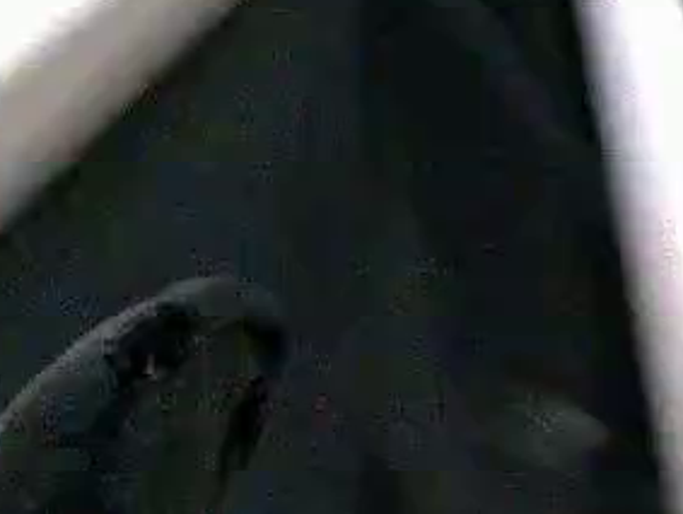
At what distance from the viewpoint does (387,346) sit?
201 millimetres

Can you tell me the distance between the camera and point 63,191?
215mm

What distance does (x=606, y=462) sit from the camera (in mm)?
191

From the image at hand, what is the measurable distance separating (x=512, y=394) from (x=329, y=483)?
4.3 centimetres

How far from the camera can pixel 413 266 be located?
0.704ft

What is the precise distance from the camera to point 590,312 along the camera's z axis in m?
0.21

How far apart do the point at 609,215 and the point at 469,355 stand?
5.9cm

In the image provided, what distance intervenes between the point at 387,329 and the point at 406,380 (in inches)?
0.50

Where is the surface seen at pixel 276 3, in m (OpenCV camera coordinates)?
(-0.017, -0.068, 0.263)

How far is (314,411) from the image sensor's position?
19.0 centimetres

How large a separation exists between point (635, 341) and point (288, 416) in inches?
3.15

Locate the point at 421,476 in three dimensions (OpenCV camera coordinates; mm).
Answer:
(16, 42, 184)

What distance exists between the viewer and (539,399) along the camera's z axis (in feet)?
0.65

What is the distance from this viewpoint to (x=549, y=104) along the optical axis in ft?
0.83

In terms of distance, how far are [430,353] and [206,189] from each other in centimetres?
6.3

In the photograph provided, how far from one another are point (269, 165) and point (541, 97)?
0.261 ft

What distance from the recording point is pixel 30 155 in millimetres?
212

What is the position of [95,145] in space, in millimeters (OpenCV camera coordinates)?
(-54, -25, 225)
